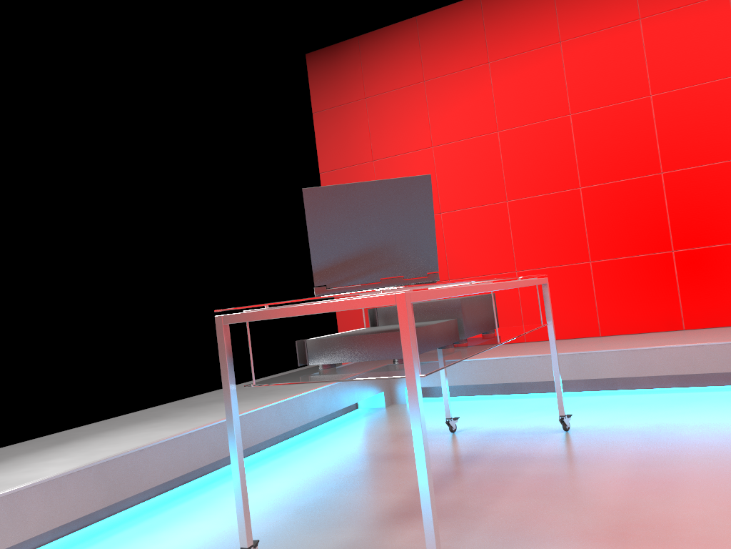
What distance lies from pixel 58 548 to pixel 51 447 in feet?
1.79

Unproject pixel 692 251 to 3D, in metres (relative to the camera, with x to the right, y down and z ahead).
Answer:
(2.03, -0.14, 3.94)

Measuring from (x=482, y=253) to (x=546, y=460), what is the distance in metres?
2.37

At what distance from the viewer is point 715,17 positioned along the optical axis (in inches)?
152

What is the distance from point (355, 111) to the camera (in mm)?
5013

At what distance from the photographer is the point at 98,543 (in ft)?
6.65

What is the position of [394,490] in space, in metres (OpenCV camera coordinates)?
(0.10, 0.75, 2.22)

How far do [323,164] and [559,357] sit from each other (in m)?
2.55

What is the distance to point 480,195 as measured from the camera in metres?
4.56

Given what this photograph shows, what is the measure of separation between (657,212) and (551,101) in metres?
1.02

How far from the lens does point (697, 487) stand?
1885 mm

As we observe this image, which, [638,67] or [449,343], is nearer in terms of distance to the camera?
[449,343]

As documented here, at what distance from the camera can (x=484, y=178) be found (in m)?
4.54

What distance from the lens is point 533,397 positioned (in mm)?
3662

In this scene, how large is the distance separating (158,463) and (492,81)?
344 centimetres

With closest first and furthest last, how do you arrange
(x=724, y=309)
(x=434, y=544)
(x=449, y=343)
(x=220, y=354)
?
(x=434, y=544) → (x=220, y=354) → (x=449, y=343) → (x=724, y=309)

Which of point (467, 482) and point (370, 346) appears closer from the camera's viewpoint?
point (370, 346)

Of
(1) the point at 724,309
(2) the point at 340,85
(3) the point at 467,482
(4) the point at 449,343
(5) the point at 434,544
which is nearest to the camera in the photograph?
(5) the point at 434,544

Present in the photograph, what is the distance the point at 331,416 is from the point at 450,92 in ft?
8.18

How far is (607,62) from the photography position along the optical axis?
4.15m

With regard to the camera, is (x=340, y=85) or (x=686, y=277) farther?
(x=340, y=85)

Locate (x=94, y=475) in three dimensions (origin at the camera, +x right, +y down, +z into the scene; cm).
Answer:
(-88, 65, 206)

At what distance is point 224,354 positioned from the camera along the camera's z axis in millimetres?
1646
